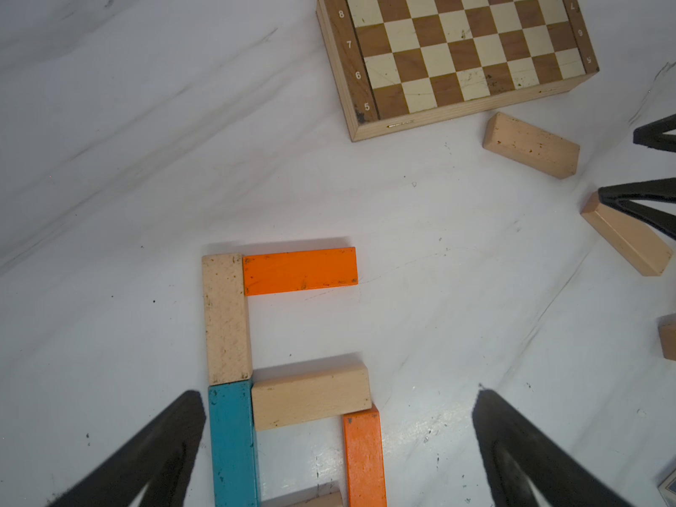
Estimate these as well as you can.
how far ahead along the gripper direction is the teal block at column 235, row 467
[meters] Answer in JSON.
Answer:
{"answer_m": 0.053}
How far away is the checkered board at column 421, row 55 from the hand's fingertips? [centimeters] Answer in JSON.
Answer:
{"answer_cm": 25.7}
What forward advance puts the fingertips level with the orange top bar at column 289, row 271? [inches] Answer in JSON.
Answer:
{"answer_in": 5.1}
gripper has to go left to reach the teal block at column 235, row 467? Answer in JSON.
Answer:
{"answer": true}
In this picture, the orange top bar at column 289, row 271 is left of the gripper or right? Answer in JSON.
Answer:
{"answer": "left"}
